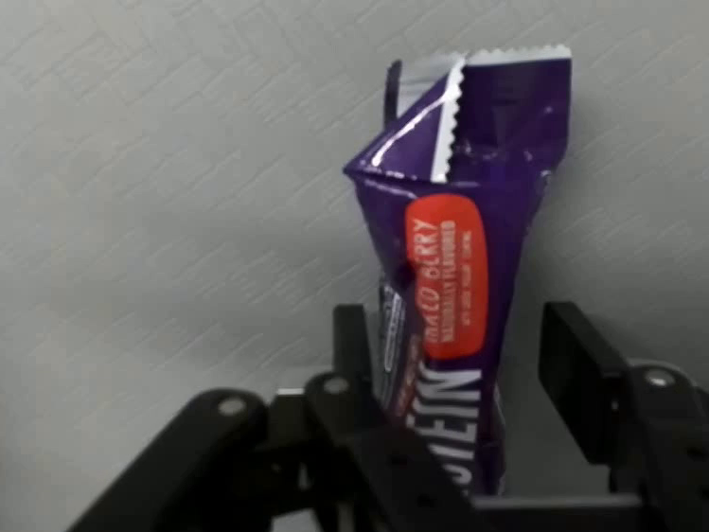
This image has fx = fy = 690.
**how far away is the slim purple shiny-wrapped protein bar @ (453, 272) from the camera in this shot
Use cm. No need to be exact. Answer in a sentence.**
The slim purple shiny-wrapped protein bar @ (453, 272) sits 14 cm from the camera.

**Pixel (31, 71) from the slim purple shiny-wrapped protein bar @ (453, 272), distance? Use cm. No need to be exact. Answer in a sentence.**
Measured in 3D, the distance from pixel (31, 71) to the slim purple shiny-wrapped protein bar @ (453, 272) is 11 cm.

**For pixel (31, 71) and pixel (339, 449), which is farther from the camera? Answer in a sentence.**
Ranking pixel (31, 71) and pixel (339, 449) by depth, the farther comes out as pixel (31, 71).

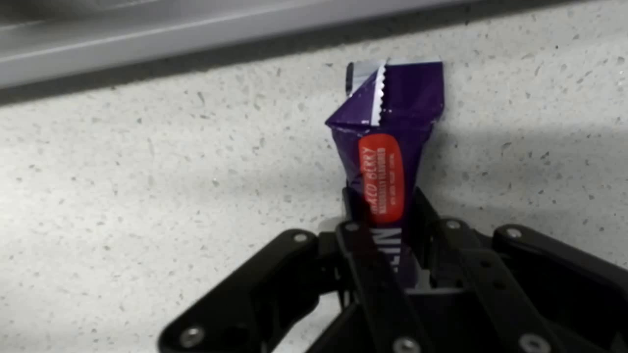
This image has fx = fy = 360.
**how far away is the purple bar @ (382, 168) from the camera in this shot
Use cm. No need to be exact. Tell me briefly.**
The purple bar @ (382, 168) sits 14 cm from the camera.

**Pixel (235, 36) from the purple bar @ (382, 168), distance? Use cm. No need to be exact. Answer in a sentence.**
Measured in 3D, the distance from pixel (235, 36) to the purple bar @ (382, 168) is 7 cm.

**For pixel (235, 36) and pixel (422, 55), which is farther from the camera? Answer in a sentence.**
Ranking pixel (235, 36) and pixel (422, 55) by depth, the farther comes out as pixel (422, 55).

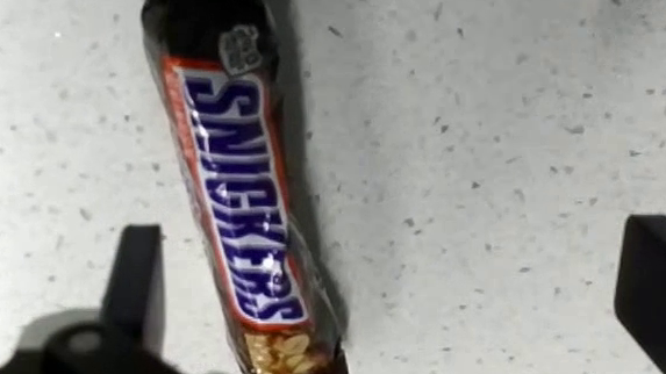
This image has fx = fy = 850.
**how far away is pixel (86, 146) from the camera in this shot
Use cm. No need to be exact. Tell me briefly.**
Pixel (86, 146) sits 22 cm from the camera.

**Pixel (74, 50) from pixel (171, 232), distance? Use cm. No need to be exact. Answer in a sentence.**
Measured in 3D, the distance from pixel (74, 50) to pixel (171, 232) is 6 cm.

**For pixel (171, 232) and pixel (192, 134), which is farther from the camera? Answer in a sentence.**
Ranking pixel (171, 232) and pixel (192, 134) by depth, the farther comes out as pixel (171, 232).

